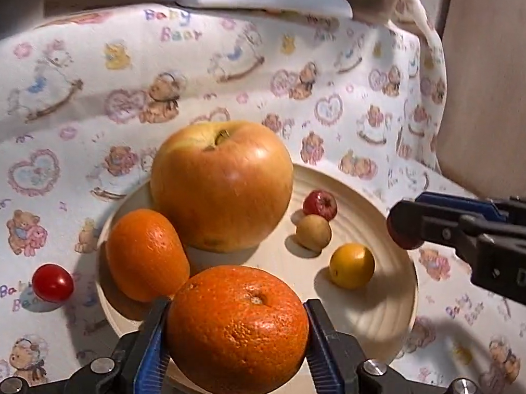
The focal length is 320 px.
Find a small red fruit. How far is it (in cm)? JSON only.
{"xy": [320, 205], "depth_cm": 22.0}
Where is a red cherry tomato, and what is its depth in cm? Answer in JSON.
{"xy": [52, 283], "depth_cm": 16.0}
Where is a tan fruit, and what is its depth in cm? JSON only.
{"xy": [312, 232], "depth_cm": 20.1}
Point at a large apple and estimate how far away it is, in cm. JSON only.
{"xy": [220, 185], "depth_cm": 15.6}
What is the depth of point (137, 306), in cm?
15.9
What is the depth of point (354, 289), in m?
0.189
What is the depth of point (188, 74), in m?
0.192
